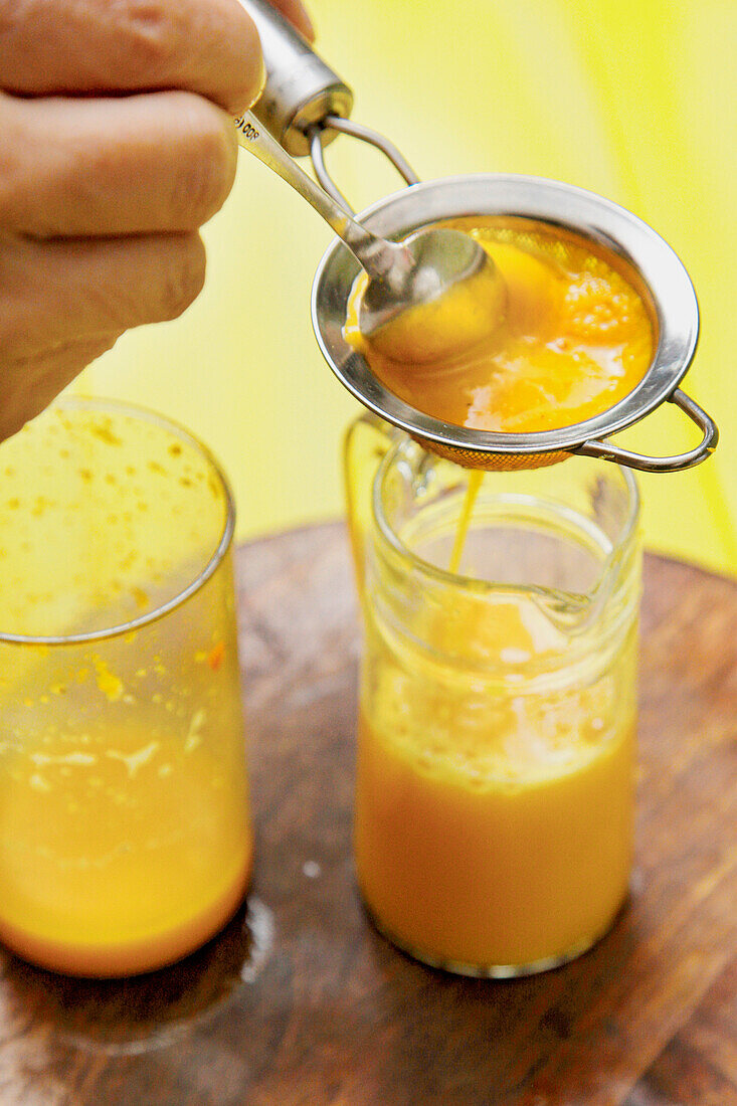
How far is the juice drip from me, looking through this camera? about 0.475 m
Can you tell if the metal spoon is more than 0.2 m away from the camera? yes
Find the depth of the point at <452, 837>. about 0.477 m
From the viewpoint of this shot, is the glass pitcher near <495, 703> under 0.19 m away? no
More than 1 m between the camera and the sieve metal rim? no
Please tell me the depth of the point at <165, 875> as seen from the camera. about 0.480 m
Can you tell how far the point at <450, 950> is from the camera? about 0.496 m
